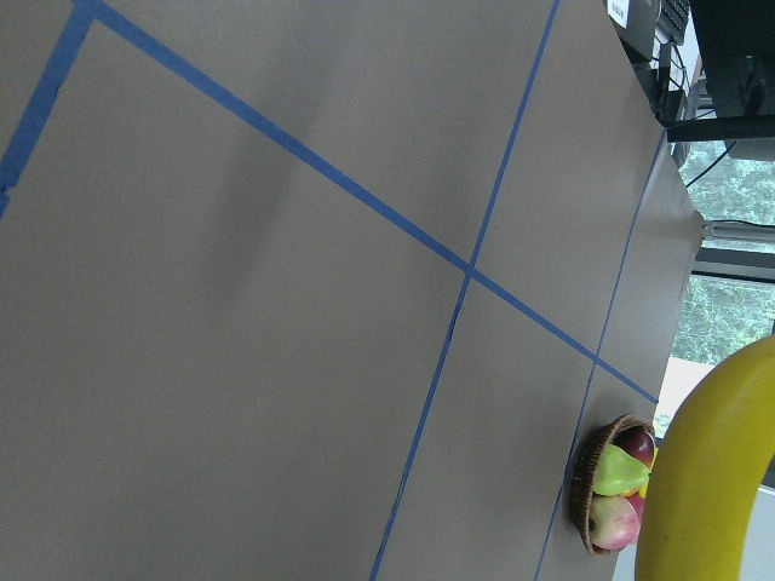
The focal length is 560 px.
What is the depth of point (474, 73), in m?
0.523
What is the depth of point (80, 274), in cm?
29.6
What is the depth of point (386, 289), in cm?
48.0
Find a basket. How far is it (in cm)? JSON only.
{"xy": [587, 460], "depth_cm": 85.0}
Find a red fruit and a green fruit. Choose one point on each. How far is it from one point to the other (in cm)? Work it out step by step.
Red fruit: pixel (633, 441), depth: about 95.0 cm
Green fruit: pixel (620, 472), depth: about 83.4 cm
Offset in the image plane: about 7.2 cm
Depth offset = 95.0 - 83.4 = 11.6 cm
Straight-line distance = sqrt(offset in the image plane^2 + depth offset^2) = sqrt(7.2^2 + 11.6^2) = 13.7 cm
